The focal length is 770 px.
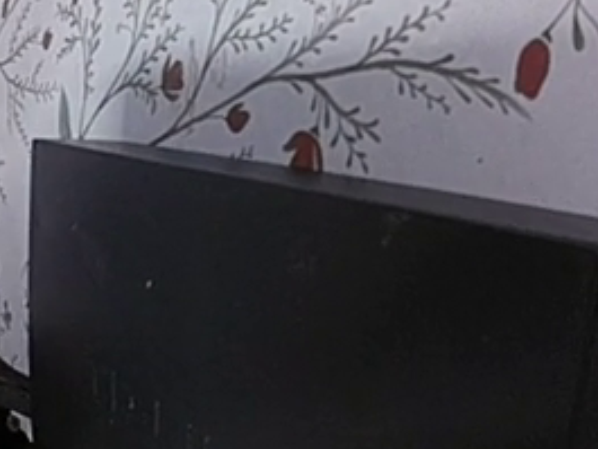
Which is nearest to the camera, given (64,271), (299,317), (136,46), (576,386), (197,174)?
(576,386)

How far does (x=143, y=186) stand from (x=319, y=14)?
0.045 metres

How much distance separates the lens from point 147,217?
138 mm

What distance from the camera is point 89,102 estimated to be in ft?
0.739

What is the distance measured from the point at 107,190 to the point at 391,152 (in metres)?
0.060

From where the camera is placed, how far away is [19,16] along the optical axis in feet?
0.929

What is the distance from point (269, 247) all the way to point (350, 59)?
4.2 cm

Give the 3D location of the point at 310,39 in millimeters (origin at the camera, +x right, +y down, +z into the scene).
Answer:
(2, -35, 142)

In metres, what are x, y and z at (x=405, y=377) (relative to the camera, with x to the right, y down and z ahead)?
(0.012, 0.018, 0.088)

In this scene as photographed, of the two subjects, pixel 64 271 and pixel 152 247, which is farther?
pixel 64 271

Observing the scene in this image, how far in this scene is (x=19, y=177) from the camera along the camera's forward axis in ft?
0.925

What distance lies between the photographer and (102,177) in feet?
0.506

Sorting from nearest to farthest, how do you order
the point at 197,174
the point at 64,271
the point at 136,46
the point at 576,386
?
the point at 576,386 → the point at 197,174 → the point at 64,271 → the point at 136,46

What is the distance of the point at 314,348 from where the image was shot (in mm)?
101

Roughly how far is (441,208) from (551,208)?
2.1 centimetres

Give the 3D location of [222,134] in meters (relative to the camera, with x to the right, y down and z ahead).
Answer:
(-0.017, -0.020, 0.166)

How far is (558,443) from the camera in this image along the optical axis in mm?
73

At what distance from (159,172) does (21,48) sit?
0.589ft

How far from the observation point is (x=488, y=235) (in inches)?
3.10

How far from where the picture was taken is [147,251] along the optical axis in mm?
139

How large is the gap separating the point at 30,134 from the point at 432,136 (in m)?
0.196

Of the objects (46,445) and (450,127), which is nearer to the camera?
(450,127)

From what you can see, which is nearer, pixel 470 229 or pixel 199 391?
pixel 470 229
